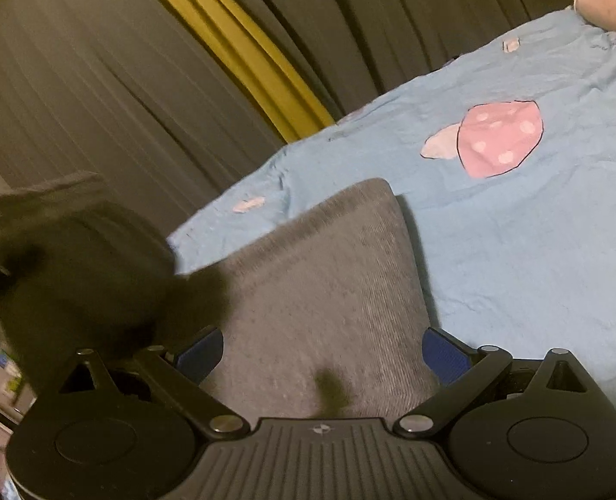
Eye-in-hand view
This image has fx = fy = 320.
i need the depth for the surface at <195, 31>

1.011 metres

Which one is more distant from the lens: the surface at <169, 366> or the surface at <442, 113>?

The surface at <442, 113>

Of the two, the surface at <476, 304> and the surface at <177, 97>, which one is farther back?

The surface at <177, 97>

